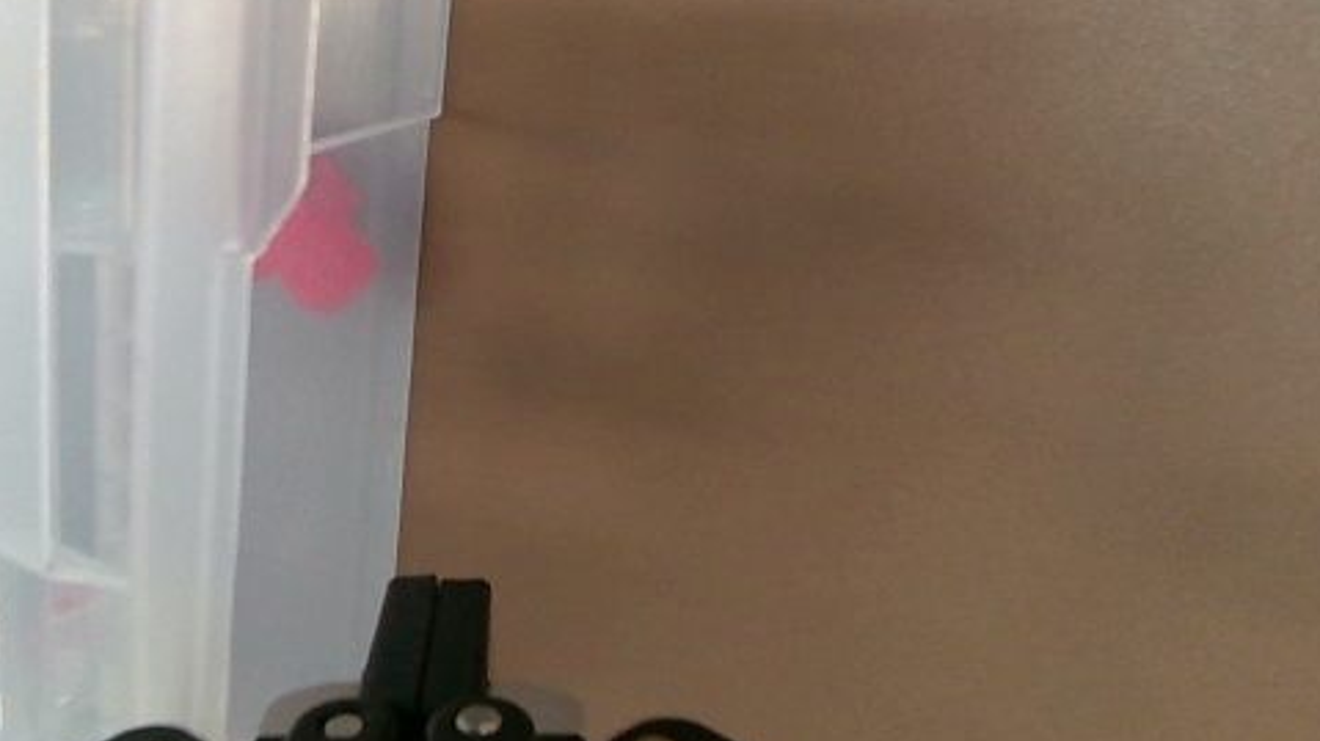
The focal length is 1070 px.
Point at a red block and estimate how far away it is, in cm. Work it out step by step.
Position in the image: (315, 243)
Edge pixels: (296, 305), (358, 192)
Apparent size = √((358 - 296)² + (305 - 192)²) = 129 px
Actual size ≈ 3.5 cm
Depth = focal length × actual size / apparent size = 1070 × 3.5 / 129 = 29.0 cm
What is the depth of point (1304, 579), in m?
0.239
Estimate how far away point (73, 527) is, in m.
0.188
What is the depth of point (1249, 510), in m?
0.241
